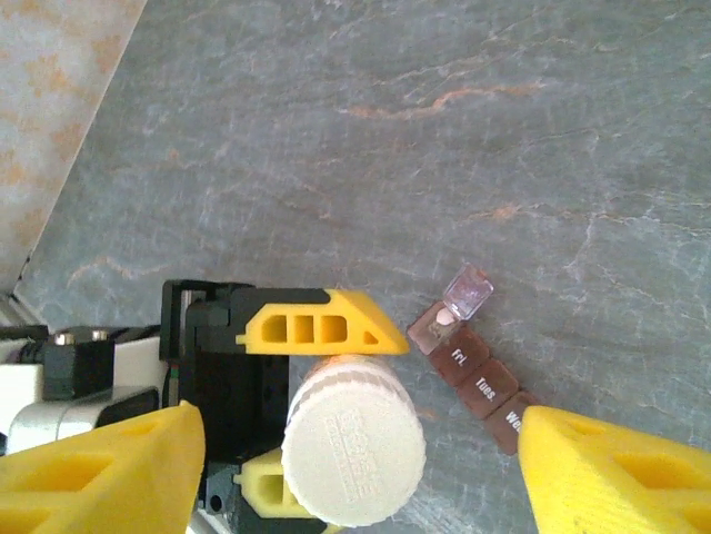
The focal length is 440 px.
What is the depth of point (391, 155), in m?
0.384
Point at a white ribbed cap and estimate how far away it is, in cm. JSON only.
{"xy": [353, 442], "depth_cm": 12.1}
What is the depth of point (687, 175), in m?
0.289
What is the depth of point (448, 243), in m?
0.352
